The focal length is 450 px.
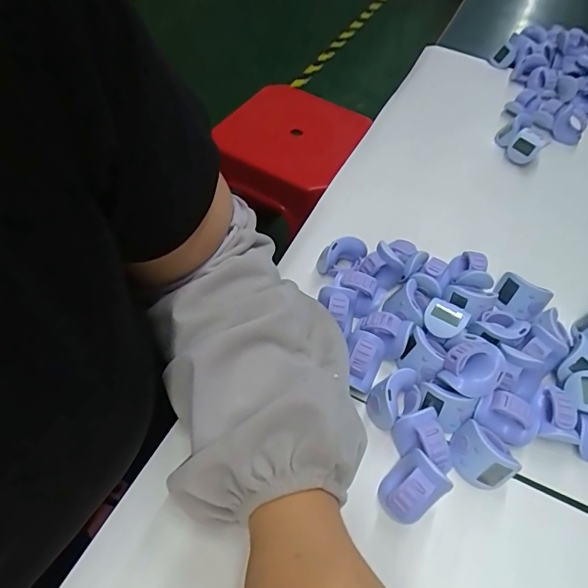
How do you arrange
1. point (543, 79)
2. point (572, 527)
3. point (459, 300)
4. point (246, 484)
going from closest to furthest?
point (246, 484) → point (572, 527) → point (459, 300) → point (543, 79)

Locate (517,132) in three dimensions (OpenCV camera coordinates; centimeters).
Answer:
(24.4, -17.6, 48.8)

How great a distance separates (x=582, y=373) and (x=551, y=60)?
1.561ft

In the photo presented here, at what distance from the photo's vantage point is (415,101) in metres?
0.78

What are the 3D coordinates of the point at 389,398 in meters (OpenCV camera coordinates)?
(0.062, 0.068, 0.290)

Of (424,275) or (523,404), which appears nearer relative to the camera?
(523,404)

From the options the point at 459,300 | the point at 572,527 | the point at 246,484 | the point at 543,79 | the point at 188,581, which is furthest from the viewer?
the point at 543,79

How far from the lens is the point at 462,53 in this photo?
0.64 metres

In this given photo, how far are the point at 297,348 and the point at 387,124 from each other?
690 millimetres

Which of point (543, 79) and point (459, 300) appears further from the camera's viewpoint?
point (543, 79)

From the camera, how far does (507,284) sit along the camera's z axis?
0.36 m

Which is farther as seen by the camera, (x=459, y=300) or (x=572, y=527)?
(x=459, y=300)

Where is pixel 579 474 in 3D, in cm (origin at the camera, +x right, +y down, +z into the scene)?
(19.0, 12.0, 29.7)

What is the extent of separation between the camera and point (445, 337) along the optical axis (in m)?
0.33

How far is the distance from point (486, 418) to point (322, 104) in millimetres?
859

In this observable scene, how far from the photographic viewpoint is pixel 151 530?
0.25 meters

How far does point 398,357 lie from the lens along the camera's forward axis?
1.073ft

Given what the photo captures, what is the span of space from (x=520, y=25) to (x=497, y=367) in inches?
28.46

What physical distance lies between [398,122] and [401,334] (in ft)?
2.04

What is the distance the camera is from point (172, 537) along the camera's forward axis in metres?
0.25

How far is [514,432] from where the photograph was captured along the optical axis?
0.30 metres

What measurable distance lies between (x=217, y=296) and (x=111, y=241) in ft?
0.29

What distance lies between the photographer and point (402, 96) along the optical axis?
2.589 feet
